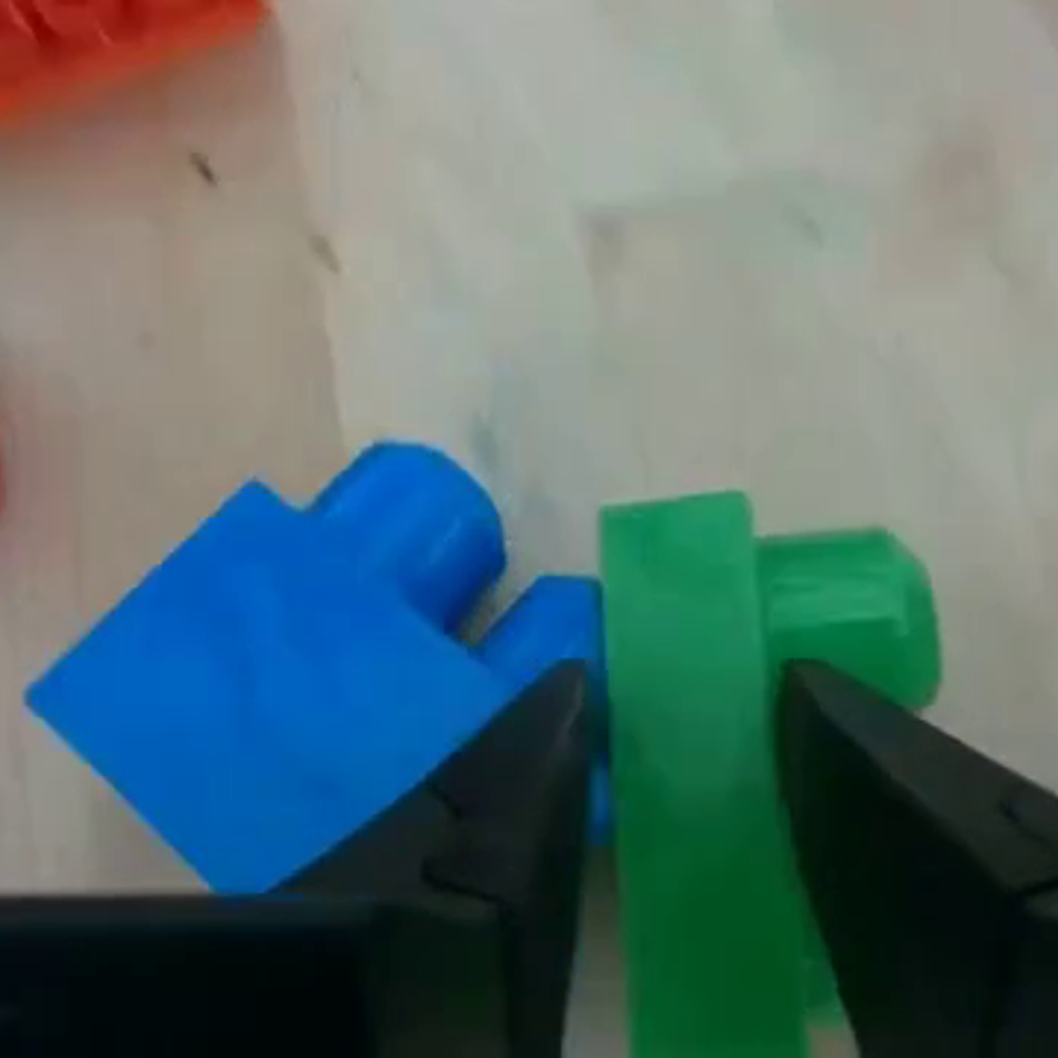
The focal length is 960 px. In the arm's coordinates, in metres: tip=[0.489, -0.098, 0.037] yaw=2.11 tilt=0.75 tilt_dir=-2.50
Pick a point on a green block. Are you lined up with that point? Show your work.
Green block: at (692, 721)
Going straight down, the gripper lands at: (681, 694)
Gap right in the image ≈ 0.001 m
Gap up in the image ≈ -0.004 m
Image right, in the arm's axes = (cos(yaw), sin(yaw)) = (cos(2.11), sin(2.11)) = (-0.513, 0.858)
Image up, in the arm's axes = (-sin(yaw), cos(yaw)) = (-0.858, -0.513)
Move = gap right × image right + gap up × image up = 0.001 × (-0.513, 0.858) + (-0.004) × (-0.858, -0.513) = (0.003, 0.003) m
New position = tip + move = (0.489, -0.098) + (0.003, 0.003) = (0.492, -0.095) m
Length of the move = √(0.003² + 0.003²) = 0.004 m
Lined up (within 0.02 m)? 0.004 < 0.02, so yes
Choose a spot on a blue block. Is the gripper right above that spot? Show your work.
Blue block: at (280, 706)
Going straight down, the gripper lands at: (681, 694)
Gap right in the image ≈ -0.046 m
Gap up in the image ≈ -0.001 m
Image right, in the arm's axes = (cos(yaw), sin(yaw)) = (cos(2.11), sin(2.11)) = (-0.513, 0.858)
Image up, in the arm's axes = (-sin(yaw), cos(yaw)) = (-0.858, -0.513)
Move = gap right × image right + gap up × image up = -0.046 × (-0.513, 0.858) + (-0.001) × (-0.858, -0.513) = (0.024, -0.039) m
New position = tip + move = (0.489, -0.098) + (0.024, -0.039) = (0.513, -0.137) m
Length of the move = √(0.024² + (-0.039)²) = 0.046 m
Lined up (within 0.02 m)? 0.046 ≥ 0.02, so no
